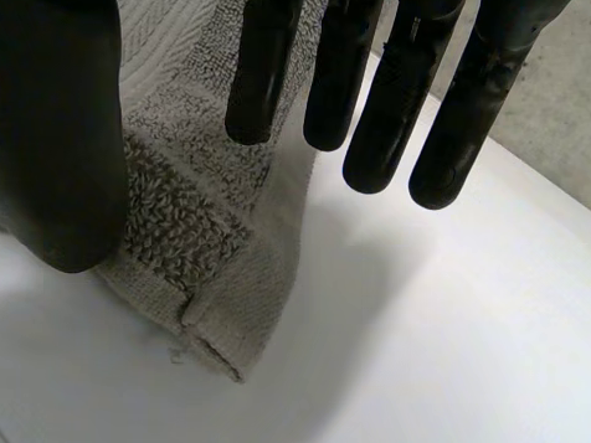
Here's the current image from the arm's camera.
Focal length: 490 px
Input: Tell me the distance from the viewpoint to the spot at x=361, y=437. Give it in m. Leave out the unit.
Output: 0.22
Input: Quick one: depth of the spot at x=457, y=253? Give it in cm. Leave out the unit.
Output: 35
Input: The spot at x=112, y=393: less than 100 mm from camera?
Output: No
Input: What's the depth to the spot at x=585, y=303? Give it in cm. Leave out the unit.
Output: 38
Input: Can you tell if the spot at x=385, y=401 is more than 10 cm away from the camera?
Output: Yes
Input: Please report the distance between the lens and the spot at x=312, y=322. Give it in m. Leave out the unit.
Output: 0.25
